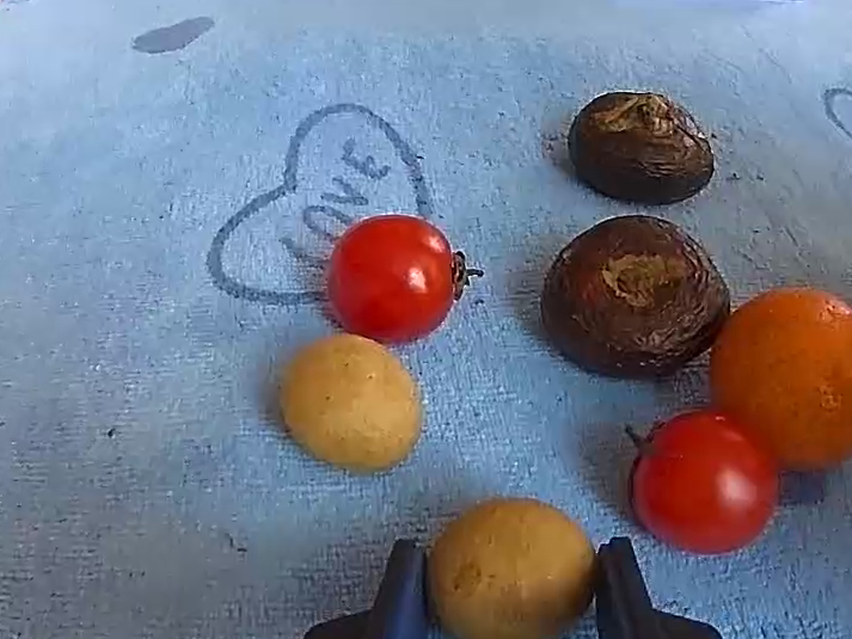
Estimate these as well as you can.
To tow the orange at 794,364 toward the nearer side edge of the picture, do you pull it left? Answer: No.
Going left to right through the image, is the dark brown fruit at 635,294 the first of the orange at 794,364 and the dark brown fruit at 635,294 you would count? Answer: Yes.
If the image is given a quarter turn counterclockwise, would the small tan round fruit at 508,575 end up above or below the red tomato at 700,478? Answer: Below.
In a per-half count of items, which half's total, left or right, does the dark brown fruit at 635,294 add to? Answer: Right.
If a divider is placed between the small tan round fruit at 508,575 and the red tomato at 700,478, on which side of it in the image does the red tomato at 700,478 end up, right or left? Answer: Right.
